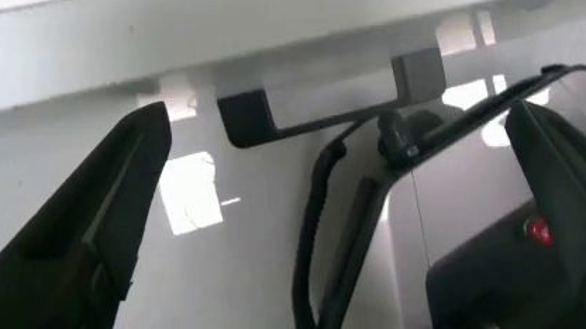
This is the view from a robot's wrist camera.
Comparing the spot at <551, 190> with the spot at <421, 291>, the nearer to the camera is the spot at <551, 190>.
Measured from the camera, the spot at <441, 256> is 431 millimetres away.
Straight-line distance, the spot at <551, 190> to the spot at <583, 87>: 406 millimetres.
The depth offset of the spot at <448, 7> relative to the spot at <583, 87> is -335 millimetres.
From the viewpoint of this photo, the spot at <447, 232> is 427 millimetres away.
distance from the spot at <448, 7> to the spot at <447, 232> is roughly 361 millimetres
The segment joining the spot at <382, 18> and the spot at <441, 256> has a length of 375 millimetres.
